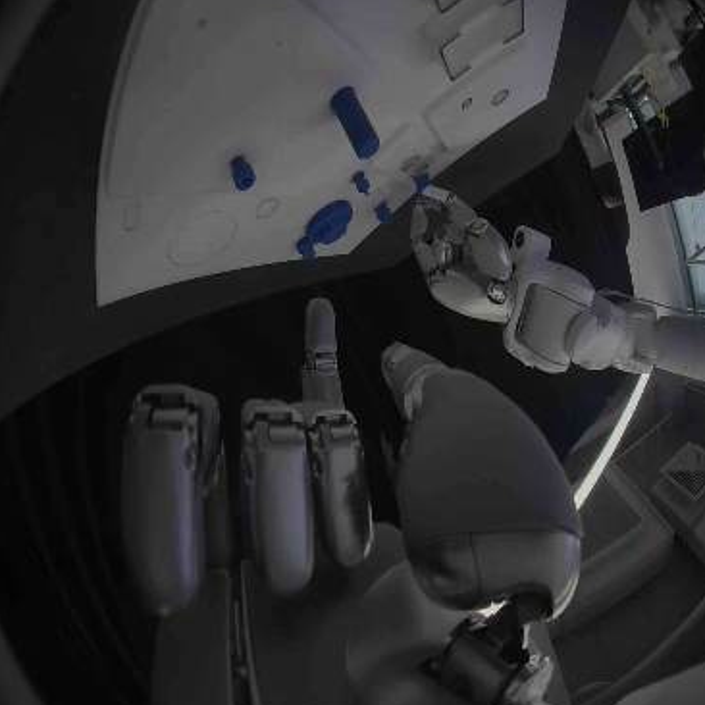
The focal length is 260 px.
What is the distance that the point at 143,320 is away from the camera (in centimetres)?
23.5

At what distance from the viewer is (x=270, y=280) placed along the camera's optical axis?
1.252 feet

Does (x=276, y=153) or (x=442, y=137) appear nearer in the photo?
(x=276, y=153)

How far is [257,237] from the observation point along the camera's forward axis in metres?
0.255

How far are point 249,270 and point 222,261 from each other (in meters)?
0.062

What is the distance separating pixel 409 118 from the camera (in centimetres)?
20.5

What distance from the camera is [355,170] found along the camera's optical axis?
247 mm

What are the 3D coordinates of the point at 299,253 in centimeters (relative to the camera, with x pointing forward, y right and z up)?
(32.1, -6.8, 10.2)

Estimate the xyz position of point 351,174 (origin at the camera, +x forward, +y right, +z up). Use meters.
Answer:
(0.250, -0.003, 0.151)

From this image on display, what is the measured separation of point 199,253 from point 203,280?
51mm

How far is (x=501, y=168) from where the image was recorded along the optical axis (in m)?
0.469

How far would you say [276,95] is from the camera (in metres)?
0.114

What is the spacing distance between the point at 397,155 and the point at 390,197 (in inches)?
4.03

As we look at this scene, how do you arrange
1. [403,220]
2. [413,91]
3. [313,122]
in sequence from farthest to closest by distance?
[403,220]
[413,91]
[313,122]

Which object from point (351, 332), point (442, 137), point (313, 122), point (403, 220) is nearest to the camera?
point (313, 122)

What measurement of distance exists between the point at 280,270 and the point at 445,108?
0.908 feet

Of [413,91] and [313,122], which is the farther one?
[413,91]

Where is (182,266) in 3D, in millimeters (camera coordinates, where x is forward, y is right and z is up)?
(210, -160, 66)

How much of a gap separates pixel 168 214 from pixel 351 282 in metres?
0.837

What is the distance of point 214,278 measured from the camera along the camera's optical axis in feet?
0.887

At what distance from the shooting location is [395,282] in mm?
980

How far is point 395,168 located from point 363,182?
1.96 inches

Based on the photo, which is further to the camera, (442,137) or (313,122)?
(442,137)
